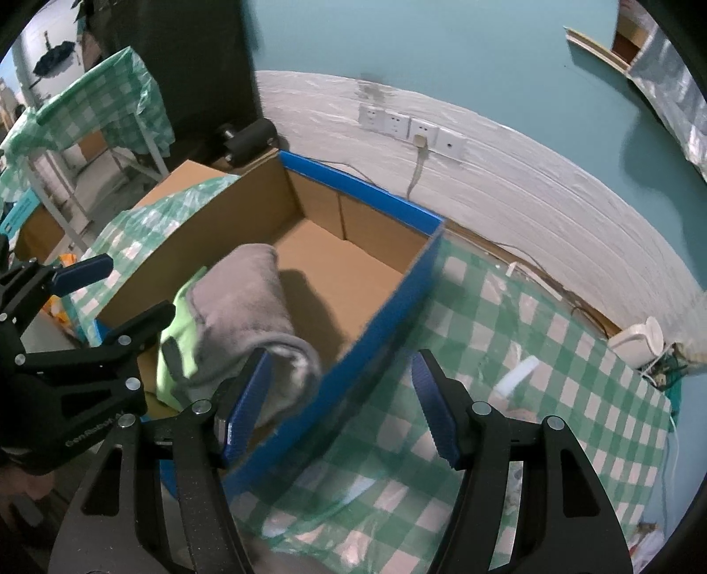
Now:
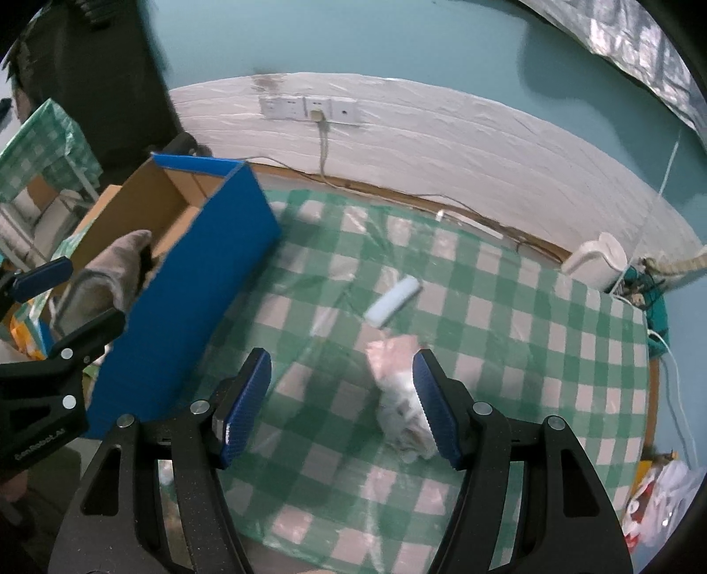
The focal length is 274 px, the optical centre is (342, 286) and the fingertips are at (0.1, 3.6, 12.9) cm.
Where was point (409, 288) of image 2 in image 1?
[531, 367]
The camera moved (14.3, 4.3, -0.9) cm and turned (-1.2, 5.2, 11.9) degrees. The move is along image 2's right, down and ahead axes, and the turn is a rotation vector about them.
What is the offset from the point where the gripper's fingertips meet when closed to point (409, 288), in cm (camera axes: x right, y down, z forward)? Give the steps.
In image 1: (531, 367)
Lens distortion: too large to triangulate
Depth ≈ 28.8 cm
Right of the camera ≈ 7.2 cm
Down from the camera ≈ 0.3 cm
From the fingertips = (right, down, depth) - fingertips = (7.2, 0.3, 28.8) - (0.1, 3.6, 12.9) = (7.1, -3.3, 15.9) cm
Between the fingers? no
